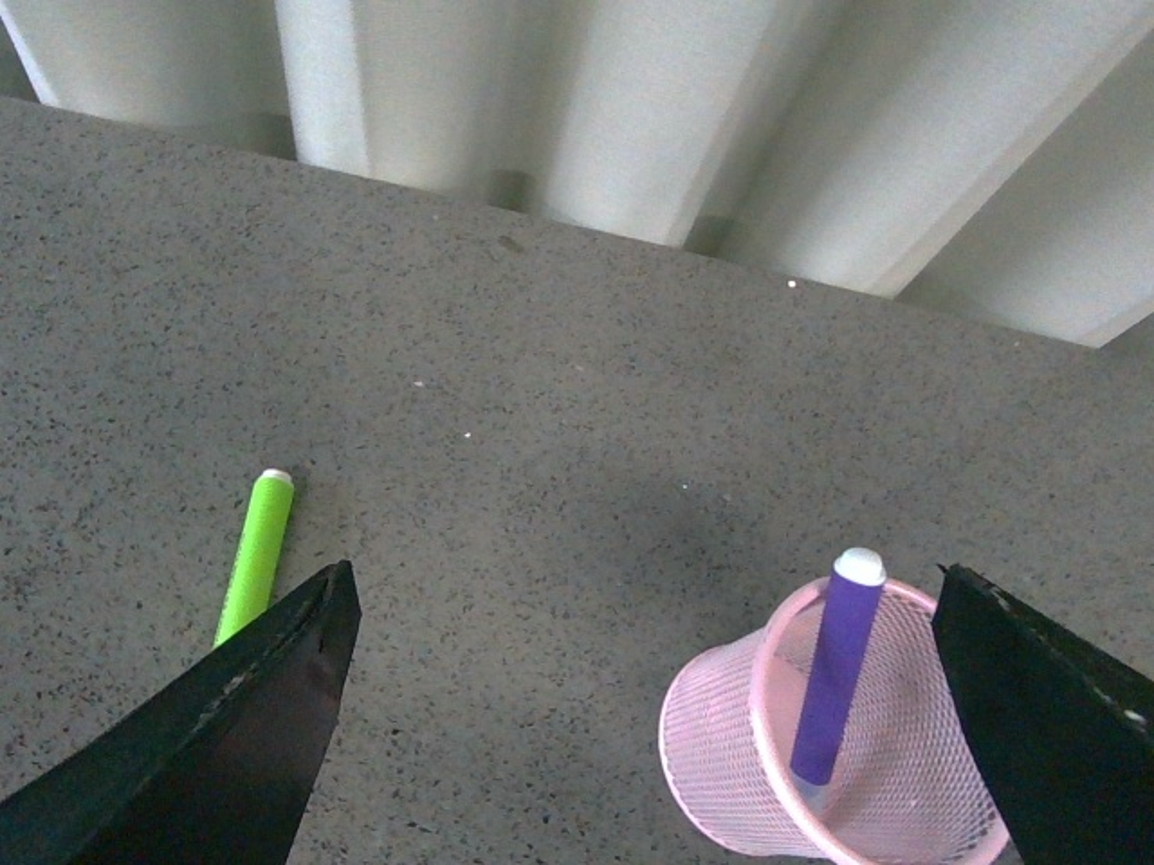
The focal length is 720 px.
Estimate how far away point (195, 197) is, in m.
0.371
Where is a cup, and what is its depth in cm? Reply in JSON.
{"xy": [722, 759], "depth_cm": 23.1}
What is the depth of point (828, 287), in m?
0.452
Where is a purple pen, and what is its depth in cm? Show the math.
Position in the image: (833, 682)
Edges: (810, 668), (857, 680)
Size in pixels = sqrt((857 - 810)^2 + (680 - 668)^2) = 49 px
Actual size: about 1.4 cm
Distance from the camera = focal length * actual size / size in pixels = 720 * 1.4 / 49 = 20.6 cm
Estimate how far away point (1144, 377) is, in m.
0.482
